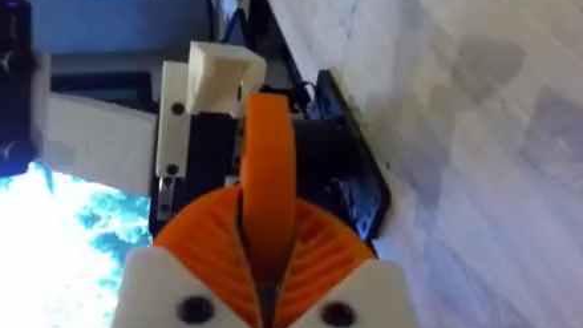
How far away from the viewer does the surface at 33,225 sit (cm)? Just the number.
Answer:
223.9
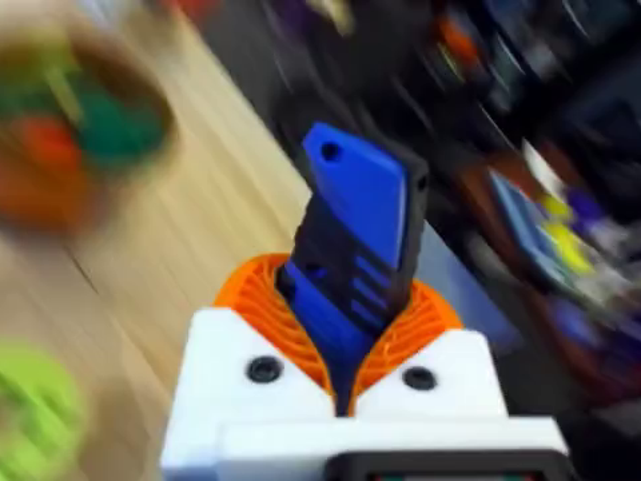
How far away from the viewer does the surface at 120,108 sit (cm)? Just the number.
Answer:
34.5
